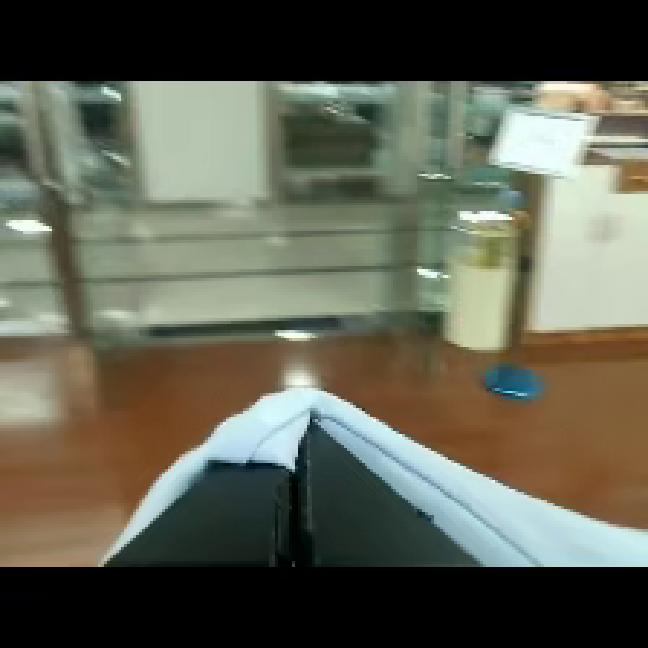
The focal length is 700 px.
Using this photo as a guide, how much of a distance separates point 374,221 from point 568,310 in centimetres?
70.0

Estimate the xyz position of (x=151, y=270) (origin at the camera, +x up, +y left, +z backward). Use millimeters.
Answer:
(202, 467, -2166)

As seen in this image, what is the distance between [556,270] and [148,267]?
4.190 ft

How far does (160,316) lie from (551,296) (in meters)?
1.26

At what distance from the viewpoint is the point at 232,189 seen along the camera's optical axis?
2.07m

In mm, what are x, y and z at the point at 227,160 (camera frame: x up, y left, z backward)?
(508, 217, -2017)

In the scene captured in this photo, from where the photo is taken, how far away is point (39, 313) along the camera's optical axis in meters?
2.12

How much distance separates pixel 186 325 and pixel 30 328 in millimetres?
479

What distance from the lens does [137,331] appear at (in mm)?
2253

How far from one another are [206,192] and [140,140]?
0.24 meters

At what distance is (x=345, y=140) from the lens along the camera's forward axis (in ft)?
6.69

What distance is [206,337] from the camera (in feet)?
7.56

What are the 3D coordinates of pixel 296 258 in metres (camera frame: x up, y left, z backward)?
(0.246, 0.018, -2.232)

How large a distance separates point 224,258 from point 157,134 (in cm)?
43.9

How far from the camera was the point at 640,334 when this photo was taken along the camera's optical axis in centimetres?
231.4

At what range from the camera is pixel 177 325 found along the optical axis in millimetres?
2274

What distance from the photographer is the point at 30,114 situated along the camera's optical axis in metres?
1.82

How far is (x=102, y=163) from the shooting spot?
194.5cm
